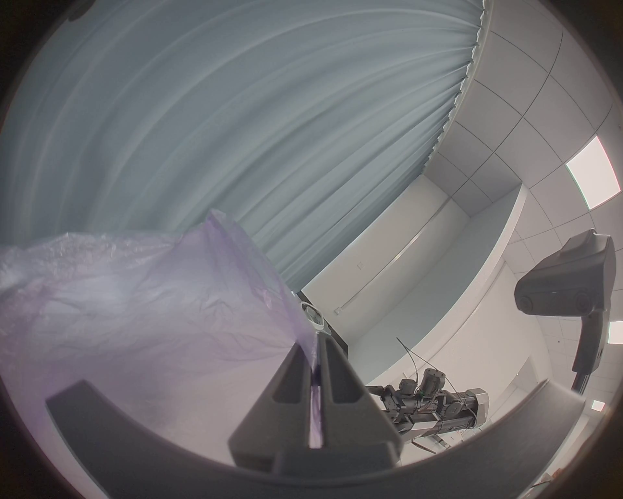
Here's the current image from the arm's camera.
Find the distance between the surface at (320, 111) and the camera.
The depth is 48.8 cm.
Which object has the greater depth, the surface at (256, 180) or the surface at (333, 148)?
I think the surface at (333, 148).
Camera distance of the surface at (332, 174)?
Its depth is about 78.3 cm.
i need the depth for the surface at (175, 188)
That's 36.8 cm.
